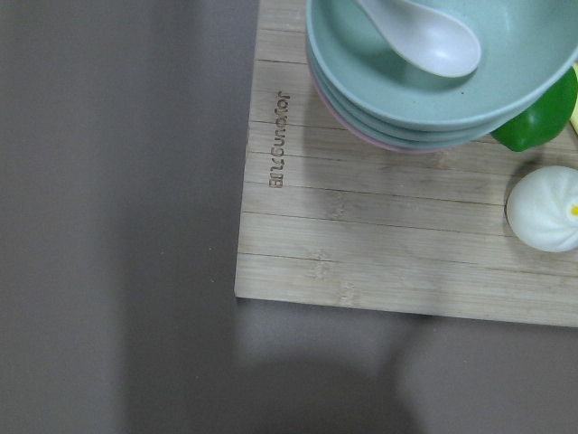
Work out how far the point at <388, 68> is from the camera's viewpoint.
25.7 centimeters
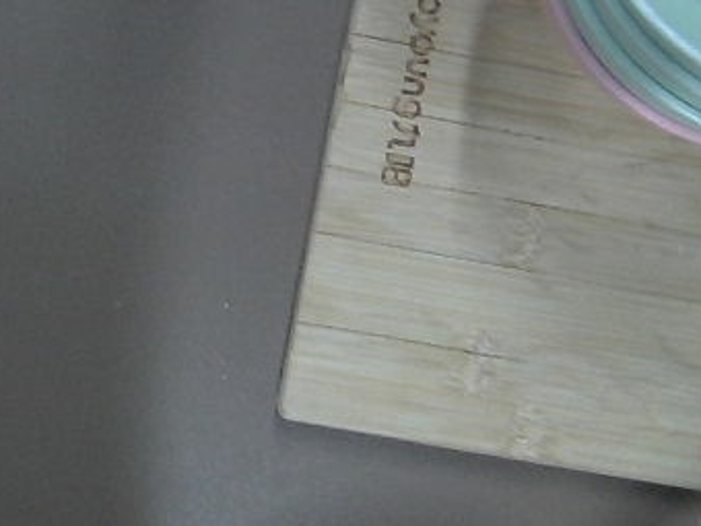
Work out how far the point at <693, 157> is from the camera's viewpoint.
33.5 centimeters
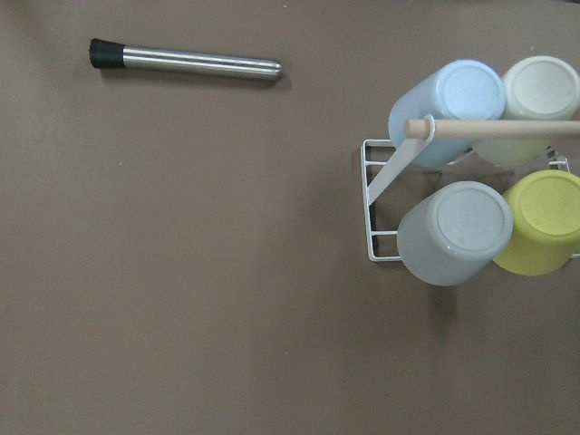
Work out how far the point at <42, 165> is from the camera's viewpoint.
43.0 centimeters
